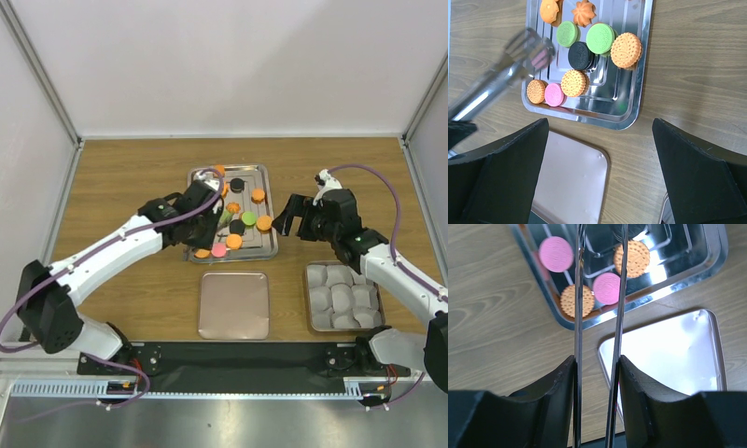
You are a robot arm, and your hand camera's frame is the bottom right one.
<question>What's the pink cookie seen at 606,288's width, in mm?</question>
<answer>38mm wide.</answer>
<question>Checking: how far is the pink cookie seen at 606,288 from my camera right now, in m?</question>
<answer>0.259m.</answer>
